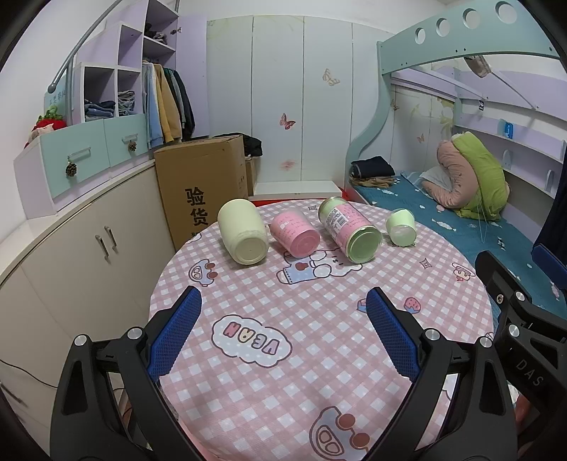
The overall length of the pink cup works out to 8.3 centimetres.
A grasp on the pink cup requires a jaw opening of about 5.7 centimetres.
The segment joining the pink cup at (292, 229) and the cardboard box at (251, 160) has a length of 118.2 centimetres.
